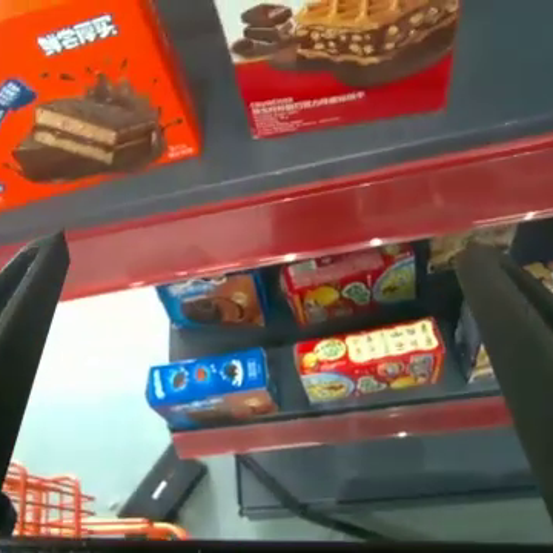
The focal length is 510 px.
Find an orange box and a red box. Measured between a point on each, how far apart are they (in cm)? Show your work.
Orange box: at (16, 102), depth: about 22.7 cm
Red box: at (340, 60), depth: about 22.3 cm
Offset across the image: about 14.6 cm
Depth offset = 22.7 - 22.3 = 0.4 cm
Straight-line distance = sqrt(offset across the image^2 + depth offset^2) = sqrt(14.6^2 + 0.4^2) = 14.6 cm
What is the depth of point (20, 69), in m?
0.213
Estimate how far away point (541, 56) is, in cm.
24.8
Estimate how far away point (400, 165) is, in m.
0.243
